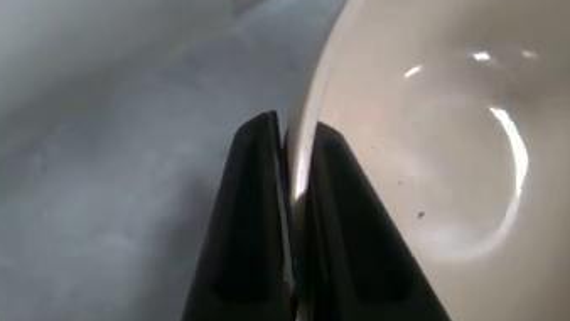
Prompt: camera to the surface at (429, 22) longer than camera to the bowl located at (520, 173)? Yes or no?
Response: No.

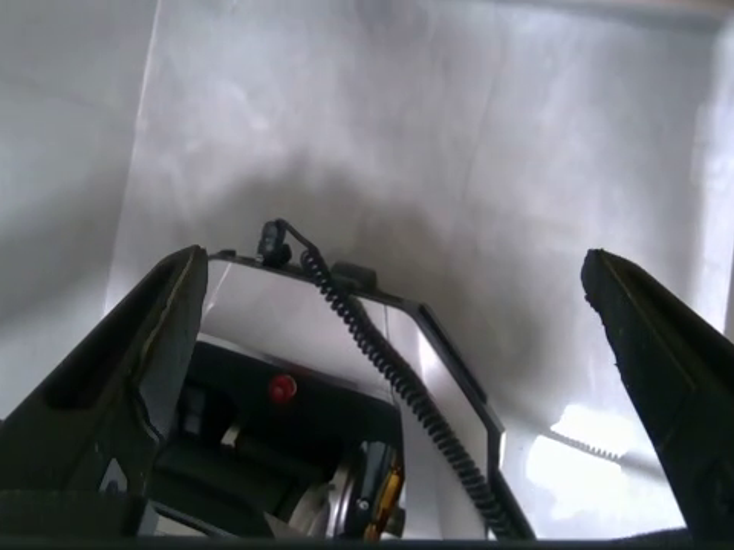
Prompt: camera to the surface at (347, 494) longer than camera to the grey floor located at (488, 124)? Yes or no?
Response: No.

